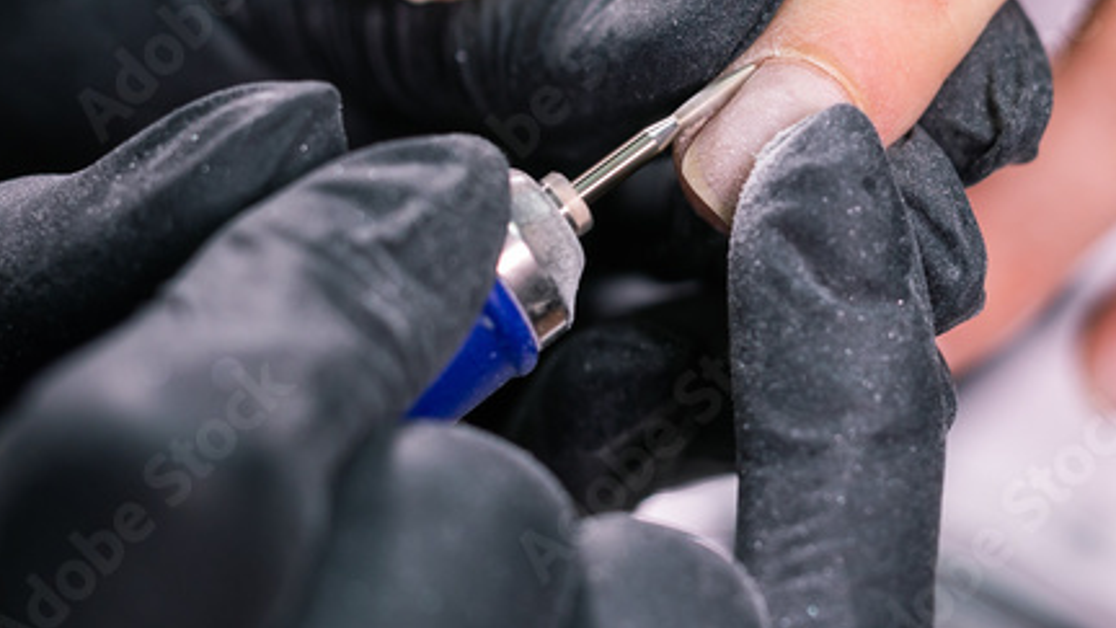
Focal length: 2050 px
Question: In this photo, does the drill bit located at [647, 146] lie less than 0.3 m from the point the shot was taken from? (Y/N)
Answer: Y

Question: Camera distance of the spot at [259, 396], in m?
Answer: Roughly 0.115 m

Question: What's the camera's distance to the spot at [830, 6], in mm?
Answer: Roughly 161 mm

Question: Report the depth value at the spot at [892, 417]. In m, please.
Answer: Roughly 0.137 m

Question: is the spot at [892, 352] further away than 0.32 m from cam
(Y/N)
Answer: N

